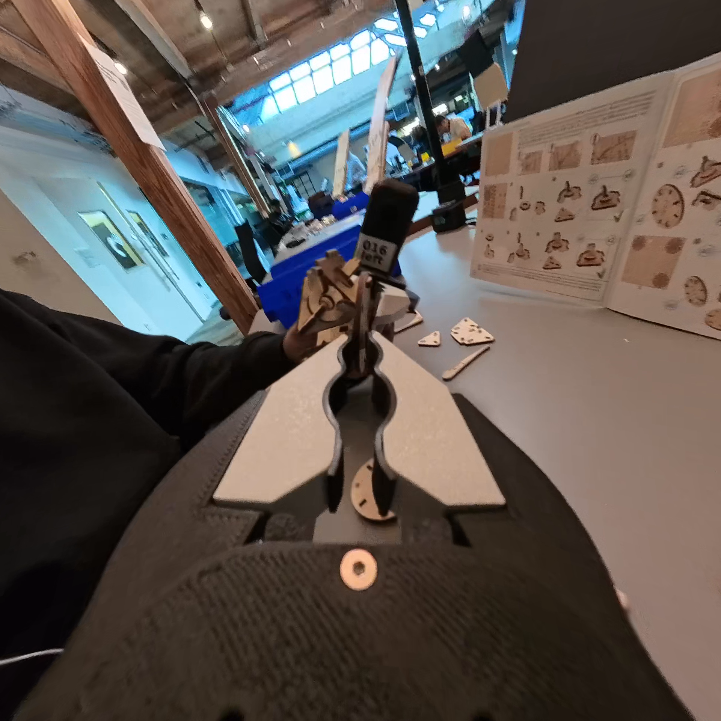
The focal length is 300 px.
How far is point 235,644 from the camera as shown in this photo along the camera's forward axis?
42 mm

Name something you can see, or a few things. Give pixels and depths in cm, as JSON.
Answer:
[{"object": "upright wooden model", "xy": [331, 304], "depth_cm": 14.2}, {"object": "grey table", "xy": [585, 390], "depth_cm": 22.0}]

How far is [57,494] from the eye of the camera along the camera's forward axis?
0.844 ft

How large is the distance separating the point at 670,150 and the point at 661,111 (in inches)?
1.11

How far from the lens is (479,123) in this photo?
120.07 inches

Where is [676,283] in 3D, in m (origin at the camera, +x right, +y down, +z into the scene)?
(0.236, -0.058, 0.226)

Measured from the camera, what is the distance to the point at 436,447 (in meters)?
0.076

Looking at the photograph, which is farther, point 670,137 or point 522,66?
point 522,66

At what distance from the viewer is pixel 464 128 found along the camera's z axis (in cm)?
339.2

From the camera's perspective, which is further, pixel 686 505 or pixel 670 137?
pixel 670 137

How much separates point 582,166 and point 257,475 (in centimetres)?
35.9

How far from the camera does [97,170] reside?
13.656ft

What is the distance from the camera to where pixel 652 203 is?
0.231 meters

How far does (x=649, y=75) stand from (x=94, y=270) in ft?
15.191

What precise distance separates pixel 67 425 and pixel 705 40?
1.960ft

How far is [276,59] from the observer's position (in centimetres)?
471.9

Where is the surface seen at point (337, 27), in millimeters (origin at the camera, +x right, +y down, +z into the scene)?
(-347, -5082, 4623)

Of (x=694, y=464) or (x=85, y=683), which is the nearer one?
(x=85, y=683)
